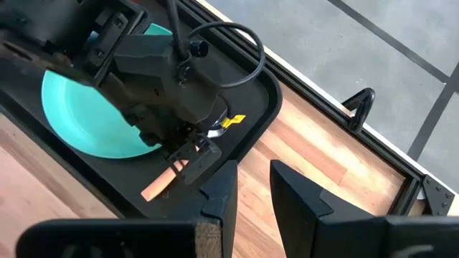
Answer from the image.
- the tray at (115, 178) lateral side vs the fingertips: left
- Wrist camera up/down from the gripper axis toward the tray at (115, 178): down
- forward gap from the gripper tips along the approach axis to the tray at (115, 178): 23.1 cm
